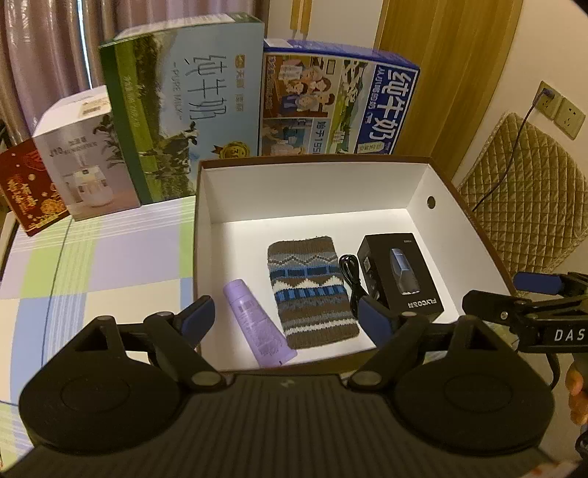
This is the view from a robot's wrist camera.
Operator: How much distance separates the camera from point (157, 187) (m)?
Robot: Seen from the camera, point (157, 187) lies at a depth of 0.395 metres.
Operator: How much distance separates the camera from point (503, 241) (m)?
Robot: Seen from the camera, point (503, 241) lies at a depth of 0.630 metres.
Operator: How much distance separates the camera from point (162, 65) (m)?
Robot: Seen from the camera, point (162, 65) lies at a depth of 0.255 metres.
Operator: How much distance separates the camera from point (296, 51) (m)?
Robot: Seen from the camera, point (296, 51) lies at a depth of 0.333 metres.
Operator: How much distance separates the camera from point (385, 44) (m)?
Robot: Seen from the camera, point (385, 44) lies at a depth of 0.423 metres.
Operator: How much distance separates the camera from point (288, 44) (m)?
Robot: Seen from the camera, point (288, 44) lies at a depth of 0.343 metres.
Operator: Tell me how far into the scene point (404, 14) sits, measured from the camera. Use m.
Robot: The camera is separated from point (404, 14) by 0.372 metres.
